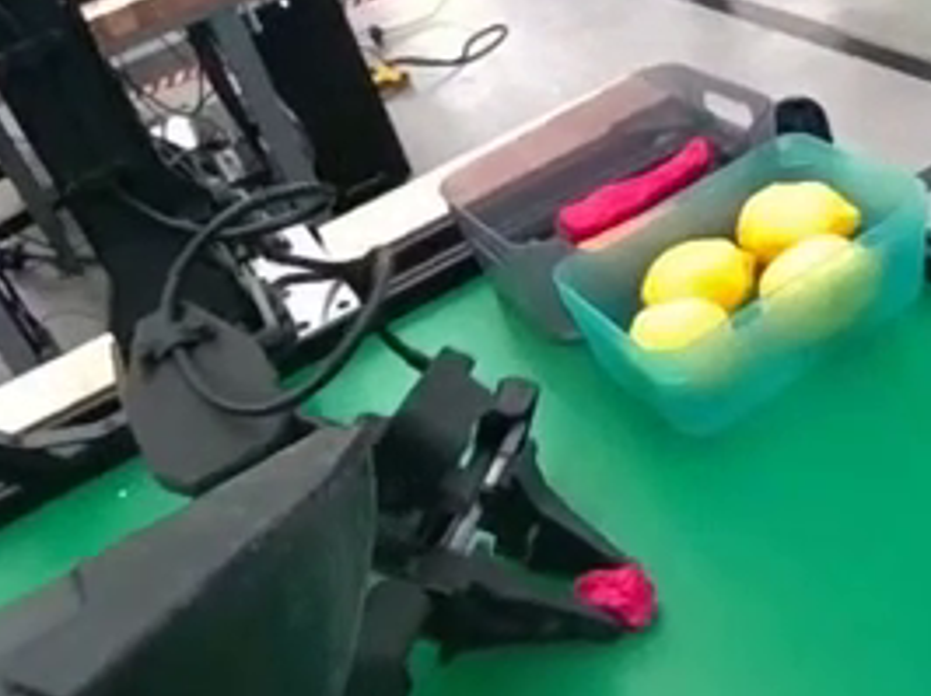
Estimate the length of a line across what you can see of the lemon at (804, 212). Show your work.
Actual size ≈ 6.7 cm
Endpoints: (736, 234), (846, 199)
Size in the image = √((846 - 736)² + (234 - 199)²) = 115 px
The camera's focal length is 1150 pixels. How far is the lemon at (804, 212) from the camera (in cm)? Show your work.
Depth = focal length × actual size / size in the image = 1150 × 6.7 / 115 = 67.0 cm
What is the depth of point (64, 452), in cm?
73.9
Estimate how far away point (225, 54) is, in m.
2.07
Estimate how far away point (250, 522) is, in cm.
8.3
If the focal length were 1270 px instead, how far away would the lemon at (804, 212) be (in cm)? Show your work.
Depth = focal length × actual size / size in the image = 1270 × 6.7 / 115 = 74.0 cm
